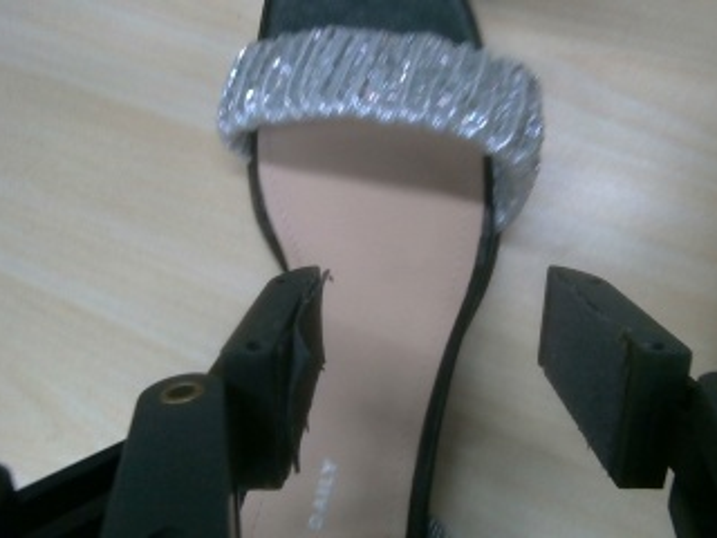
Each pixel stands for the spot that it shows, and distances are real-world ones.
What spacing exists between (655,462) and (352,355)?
3.47 inches

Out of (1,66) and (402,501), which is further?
(1,66)

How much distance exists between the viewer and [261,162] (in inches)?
6.45

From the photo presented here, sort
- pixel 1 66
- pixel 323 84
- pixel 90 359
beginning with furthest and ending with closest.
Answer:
pixel 1 66, pixel 90 359, pixel 323 84

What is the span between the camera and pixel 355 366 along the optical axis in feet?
0.472

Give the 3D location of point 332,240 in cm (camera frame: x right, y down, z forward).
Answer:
(-0.8, -0.9, 15.4)

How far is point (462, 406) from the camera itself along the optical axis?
6.24 inches

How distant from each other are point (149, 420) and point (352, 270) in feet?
0.308

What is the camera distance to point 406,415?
0.449 feet

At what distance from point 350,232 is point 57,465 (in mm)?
146

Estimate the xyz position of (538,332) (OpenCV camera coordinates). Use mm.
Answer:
(59, 21, 155)

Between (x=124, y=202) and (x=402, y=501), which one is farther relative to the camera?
(x=124, y=202)

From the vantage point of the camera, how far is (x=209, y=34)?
0.627 feet

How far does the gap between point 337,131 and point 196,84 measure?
7.0 centimetres

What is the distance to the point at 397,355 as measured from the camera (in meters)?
0.142

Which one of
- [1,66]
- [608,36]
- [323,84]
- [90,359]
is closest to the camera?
[323,84]

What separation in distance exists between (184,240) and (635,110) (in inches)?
6.43

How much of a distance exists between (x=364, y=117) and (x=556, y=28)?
8.4 centimetres

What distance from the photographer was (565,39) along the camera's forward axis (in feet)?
0.520

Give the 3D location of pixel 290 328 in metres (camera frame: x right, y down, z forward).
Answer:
(-0.011, 0.010, 0.081)

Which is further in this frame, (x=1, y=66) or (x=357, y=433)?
(x=1, y=66)

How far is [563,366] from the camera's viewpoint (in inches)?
3.49

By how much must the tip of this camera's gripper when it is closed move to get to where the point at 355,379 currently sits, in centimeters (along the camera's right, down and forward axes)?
(-1.7, 2.6, 3.1)

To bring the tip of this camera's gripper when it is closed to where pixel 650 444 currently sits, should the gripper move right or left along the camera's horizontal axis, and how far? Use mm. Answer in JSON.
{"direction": "right", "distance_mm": 27}

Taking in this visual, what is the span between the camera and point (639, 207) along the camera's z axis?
0.491 ft

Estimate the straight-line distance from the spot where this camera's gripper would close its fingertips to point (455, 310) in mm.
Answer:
33

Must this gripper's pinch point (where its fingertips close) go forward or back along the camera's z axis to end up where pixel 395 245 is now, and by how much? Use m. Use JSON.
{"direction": "forward", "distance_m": 0.038}
